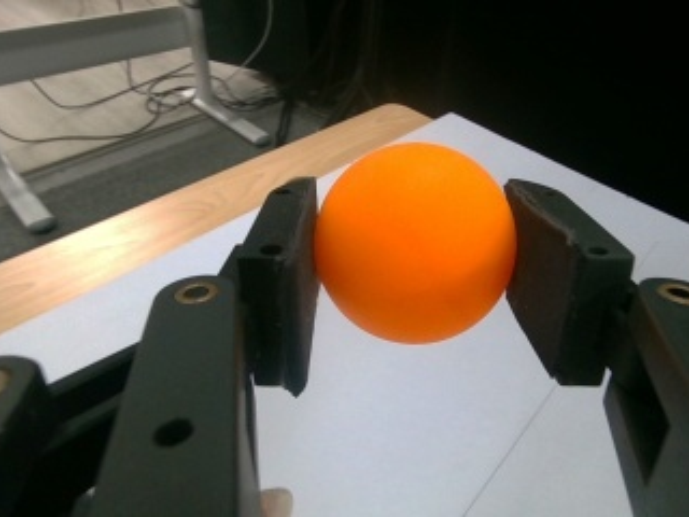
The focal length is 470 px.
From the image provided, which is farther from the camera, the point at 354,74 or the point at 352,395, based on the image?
the point at 354,74

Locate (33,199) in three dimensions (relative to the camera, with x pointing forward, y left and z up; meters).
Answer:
(1.468, 0.929, 0.178)

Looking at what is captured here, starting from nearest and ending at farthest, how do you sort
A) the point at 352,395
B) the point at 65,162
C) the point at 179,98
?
the point at 352,395 → the point at 65,162 → the point at 179,98

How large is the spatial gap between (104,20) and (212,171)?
0.587 meters

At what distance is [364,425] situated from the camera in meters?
0.297

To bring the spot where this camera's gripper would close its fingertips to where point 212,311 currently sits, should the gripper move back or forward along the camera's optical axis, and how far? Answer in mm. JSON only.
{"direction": "back", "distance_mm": 36}

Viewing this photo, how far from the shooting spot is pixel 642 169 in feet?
3.454

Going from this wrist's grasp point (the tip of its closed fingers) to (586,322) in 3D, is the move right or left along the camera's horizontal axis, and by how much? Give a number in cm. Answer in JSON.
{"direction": "right", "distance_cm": 2.9}

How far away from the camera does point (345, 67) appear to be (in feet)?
5.752

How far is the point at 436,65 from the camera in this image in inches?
57.64

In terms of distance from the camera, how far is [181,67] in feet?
7.752

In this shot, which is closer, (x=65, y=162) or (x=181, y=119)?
(x=65, y=162)

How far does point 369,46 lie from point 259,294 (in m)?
1.600

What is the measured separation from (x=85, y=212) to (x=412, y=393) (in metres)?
1.487

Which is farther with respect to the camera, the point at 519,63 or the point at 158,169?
the point at 158,169

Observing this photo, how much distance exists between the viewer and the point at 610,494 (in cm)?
26.9

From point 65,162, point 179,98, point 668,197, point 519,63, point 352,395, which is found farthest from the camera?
point 179,98

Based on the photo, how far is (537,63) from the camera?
1194 mm

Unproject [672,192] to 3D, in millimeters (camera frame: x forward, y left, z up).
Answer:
(1012, -755, 151)

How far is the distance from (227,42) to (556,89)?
1374 millimetres

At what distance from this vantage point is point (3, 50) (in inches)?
57.32

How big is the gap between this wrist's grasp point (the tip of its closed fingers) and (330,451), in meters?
0.216

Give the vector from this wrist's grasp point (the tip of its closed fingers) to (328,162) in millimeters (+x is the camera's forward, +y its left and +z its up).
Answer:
(457, 31, 110)

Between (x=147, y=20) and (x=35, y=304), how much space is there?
65.38 inches

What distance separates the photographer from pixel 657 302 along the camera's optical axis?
0.068 metres

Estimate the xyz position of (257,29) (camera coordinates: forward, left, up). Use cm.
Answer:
(186.6, 34.0, 90.4)

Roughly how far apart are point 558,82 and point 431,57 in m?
0.445
